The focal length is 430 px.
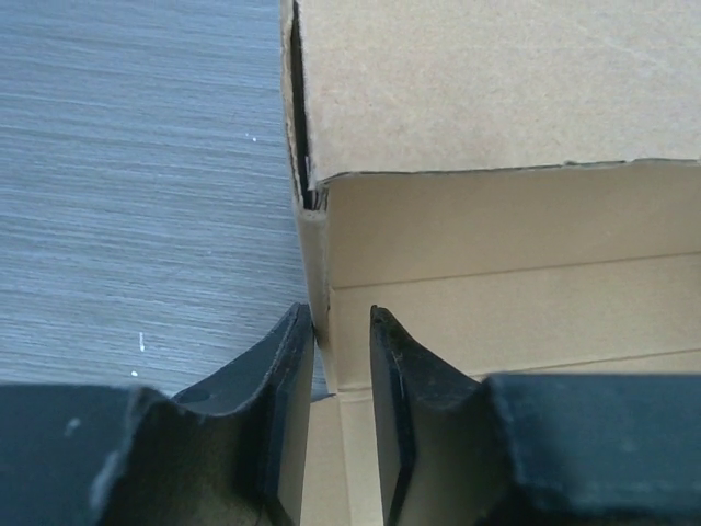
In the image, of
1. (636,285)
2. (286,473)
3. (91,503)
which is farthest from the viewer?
(636,285)

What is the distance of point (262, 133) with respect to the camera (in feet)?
0.938

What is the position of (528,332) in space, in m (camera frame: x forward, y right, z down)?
(0.247, 0.102, 0.039)

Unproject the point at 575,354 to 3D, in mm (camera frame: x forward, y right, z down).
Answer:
(245, 129, 51)

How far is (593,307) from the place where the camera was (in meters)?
0.254

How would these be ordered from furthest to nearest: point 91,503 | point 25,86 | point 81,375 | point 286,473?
1. point 25,86
2. point 81,375
3. point 286,473
4. point 91,503

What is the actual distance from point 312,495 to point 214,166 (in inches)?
8.00

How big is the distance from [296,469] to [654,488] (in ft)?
0.300

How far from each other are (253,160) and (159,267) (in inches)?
3.52

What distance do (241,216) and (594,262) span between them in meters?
0.218

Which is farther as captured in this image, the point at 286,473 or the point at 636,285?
the point at 636,285

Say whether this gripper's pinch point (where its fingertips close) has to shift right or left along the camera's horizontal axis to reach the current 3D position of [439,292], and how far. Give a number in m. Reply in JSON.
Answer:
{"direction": "right", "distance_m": 0.055}

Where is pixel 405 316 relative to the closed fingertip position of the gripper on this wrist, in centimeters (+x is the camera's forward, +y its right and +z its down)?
(9.7, 3.4, 1.1)

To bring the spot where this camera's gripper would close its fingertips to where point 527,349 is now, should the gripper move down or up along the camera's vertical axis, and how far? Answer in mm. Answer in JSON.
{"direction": "down", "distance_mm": 29}

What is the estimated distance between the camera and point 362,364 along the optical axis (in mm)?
237

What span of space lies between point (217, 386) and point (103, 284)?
20.8 cm

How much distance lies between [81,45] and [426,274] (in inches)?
11.41

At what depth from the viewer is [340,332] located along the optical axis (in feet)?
0.792

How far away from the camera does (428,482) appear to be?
0.062 metres

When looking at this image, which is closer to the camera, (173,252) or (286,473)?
(286,473)

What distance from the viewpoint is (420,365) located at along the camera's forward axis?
9.2 cm

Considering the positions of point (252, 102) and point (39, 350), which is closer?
point (39, 350)

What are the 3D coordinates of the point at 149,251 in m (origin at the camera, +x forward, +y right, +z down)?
(0.257, -0.121, -0.008)

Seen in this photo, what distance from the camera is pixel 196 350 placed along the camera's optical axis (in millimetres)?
241

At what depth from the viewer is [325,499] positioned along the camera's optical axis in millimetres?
219

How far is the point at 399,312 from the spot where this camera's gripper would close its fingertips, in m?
0.102

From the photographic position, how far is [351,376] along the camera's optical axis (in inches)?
9.29
